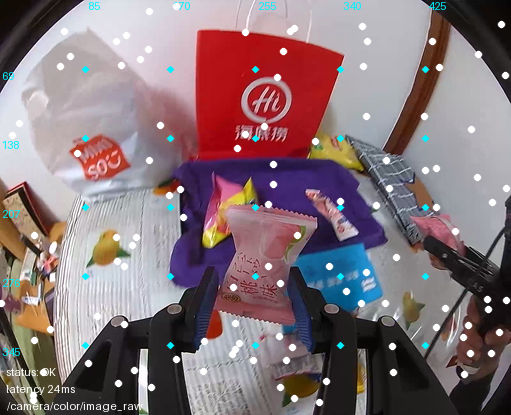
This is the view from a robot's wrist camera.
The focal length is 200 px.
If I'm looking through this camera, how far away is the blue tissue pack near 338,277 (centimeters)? 21.4
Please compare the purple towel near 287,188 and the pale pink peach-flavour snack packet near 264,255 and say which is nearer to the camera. pale pink peach-flavour snack packet
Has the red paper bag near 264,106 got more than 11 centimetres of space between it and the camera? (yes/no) yes
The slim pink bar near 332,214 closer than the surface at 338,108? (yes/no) yes
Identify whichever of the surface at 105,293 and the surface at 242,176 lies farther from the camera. surface at 242,176
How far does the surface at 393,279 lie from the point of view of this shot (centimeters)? 28.7
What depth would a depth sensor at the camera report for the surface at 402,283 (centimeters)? 28.3
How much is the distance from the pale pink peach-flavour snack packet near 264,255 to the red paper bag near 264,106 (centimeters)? 27.4
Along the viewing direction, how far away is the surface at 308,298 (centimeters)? 8.1
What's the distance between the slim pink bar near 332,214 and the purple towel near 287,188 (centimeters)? 10.3
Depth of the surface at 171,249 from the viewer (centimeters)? 27.0
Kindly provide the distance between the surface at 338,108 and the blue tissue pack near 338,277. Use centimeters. 46.1
